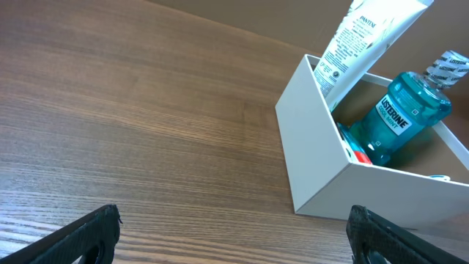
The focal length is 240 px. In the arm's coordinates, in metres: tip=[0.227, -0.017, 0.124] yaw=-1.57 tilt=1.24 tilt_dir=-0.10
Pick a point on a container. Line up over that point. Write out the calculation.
Container: pixel (311, 147)
Spot straight below the gripper: below the image
Error right in the image ~ 0.110 m
Error up in the image ~ 0.127 m
Image right, in the arm's axes = (cos(yaw), sin(yaw)) = (cos(-1.57), sin(-1.57)) = (0.001, -1.000)
Image up, in the arm's axes = (-sin(yaw), cos(yaw)) = (1.000, 0.001)
Move = error right * image right + error up * image up = 0.110 * (0.001, -1.000) + 0.127 * (1.000, 0.001) = (0.127, -0.110) m
Goal = tip + move = (0.227, -0.017) + (0.127, -0.110) = (0.354, -0.127) m
Length of the move = sqrt(0.127**2 + (-0.110)**2) = 0.168 m
Lined up already (within 0.02 m)? 0.168 >= 0.02, so no
